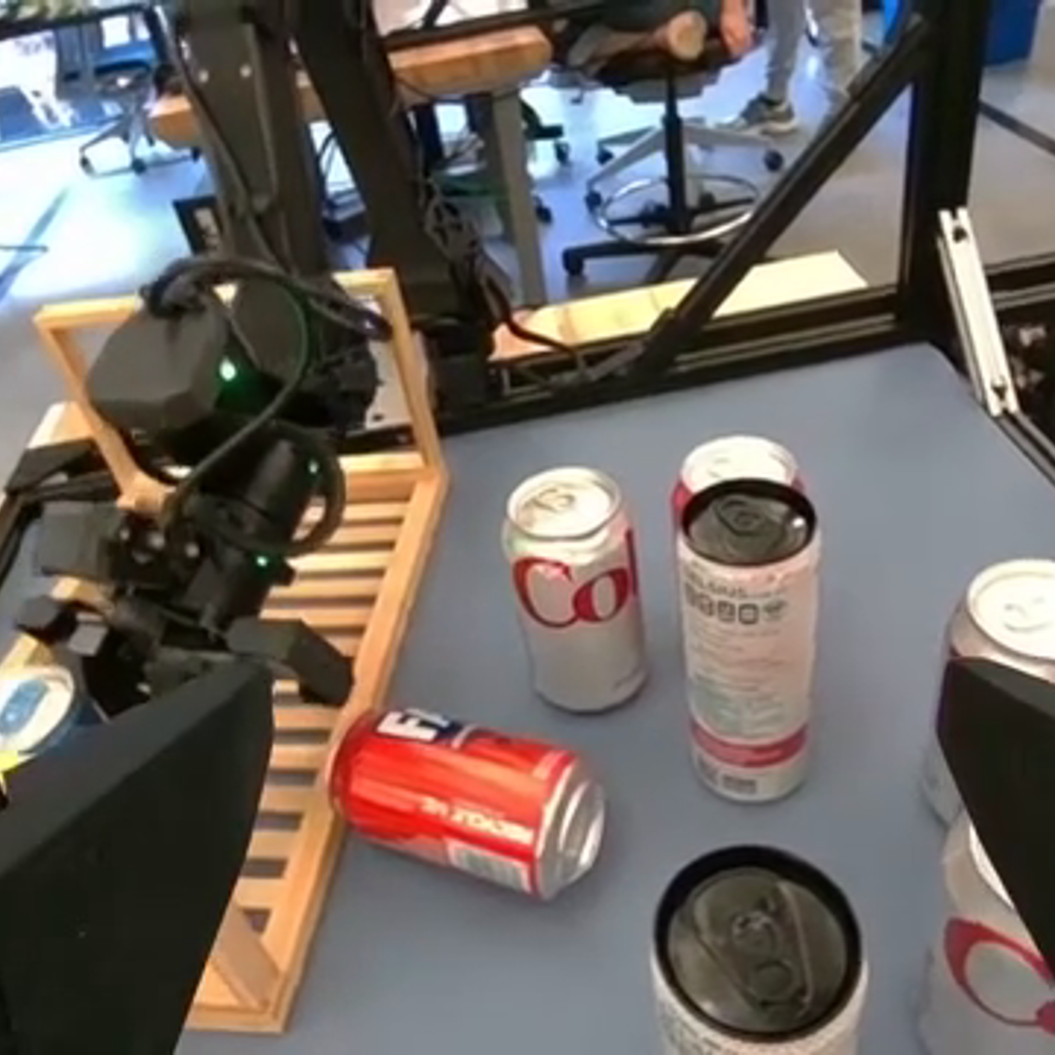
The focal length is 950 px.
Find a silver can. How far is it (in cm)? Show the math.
Position in the image: (748, 523)
Endpoints: (684, 640), (813, 640)
Size in the image = 813 - 684 = 129 px
Real size ≈ 5.3 cm
Distance from the camera = focal length * real size / size in the image = 950 * 5.3 / 129 = 39.0 cm
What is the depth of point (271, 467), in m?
0.425
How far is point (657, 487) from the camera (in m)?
0.651
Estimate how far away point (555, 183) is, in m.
3.279
